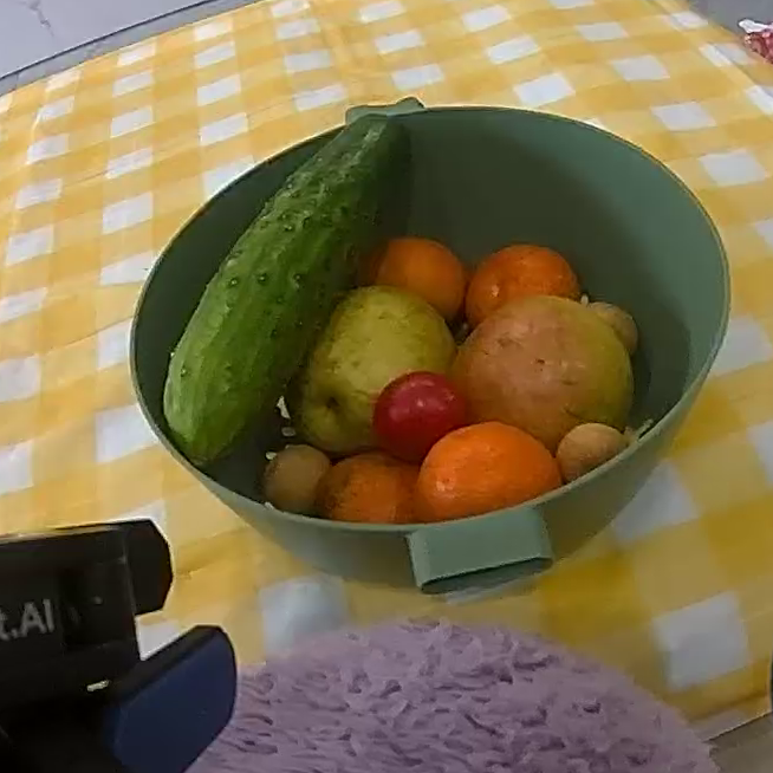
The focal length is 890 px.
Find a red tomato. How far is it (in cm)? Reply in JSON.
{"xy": [420, 414], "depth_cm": 24.3}
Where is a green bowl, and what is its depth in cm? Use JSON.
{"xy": [674, 222], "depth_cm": 26.9}
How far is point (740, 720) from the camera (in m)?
0.251
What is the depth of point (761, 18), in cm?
140.8
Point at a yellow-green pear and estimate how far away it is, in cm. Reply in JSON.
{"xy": [378, 352], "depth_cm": 25.9}
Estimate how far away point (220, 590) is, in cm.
27.0
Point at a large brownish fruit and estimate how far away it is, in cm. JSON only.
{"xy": [544, 372], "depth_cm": 25.0}
